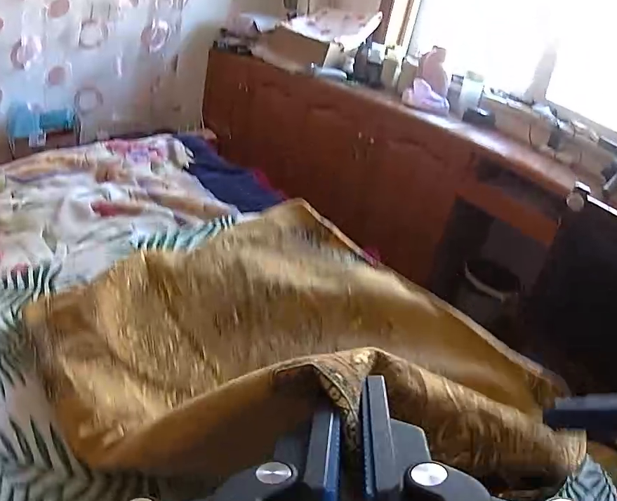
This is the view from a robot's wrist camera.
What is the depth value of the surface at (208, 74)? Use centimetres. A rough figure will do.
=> It's roughly 208 cm from the lens.
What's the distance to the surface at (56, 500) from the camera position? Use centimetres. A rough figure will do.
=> Maybe 18 cm.
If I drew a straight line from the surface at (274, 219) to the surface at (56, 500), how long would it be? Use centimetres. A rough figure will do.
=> Approximately 29 cm.
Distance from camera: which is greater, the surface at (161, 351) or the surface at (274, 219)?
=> The surface at (274, 219) is deeper.
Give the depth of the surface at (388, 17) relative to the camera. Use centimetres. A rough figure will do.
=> The surface at (388, 17) sits about 176 cm away.
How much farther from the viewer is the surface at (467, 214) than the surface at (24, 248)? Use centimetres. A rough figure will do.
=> The surface at (467, 214) sits 64 cm further back.
